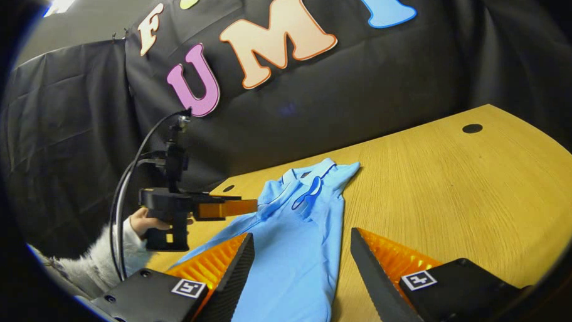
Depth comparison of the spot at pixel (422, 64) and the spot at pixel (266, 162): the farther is the spot at pixel (266, 162).
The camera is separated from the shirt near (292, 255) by 284mm.
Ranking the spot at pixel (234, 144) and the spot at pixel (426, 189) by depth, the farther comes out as the spot at pixel (234, 144).
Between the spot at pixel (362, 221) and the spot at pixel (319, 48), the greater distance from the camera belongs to the spot at pixel (319, 48).
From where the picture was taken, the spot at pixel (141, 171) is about 885mm away.
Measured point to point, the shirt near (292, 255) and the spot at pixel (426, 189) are 247mm apart.
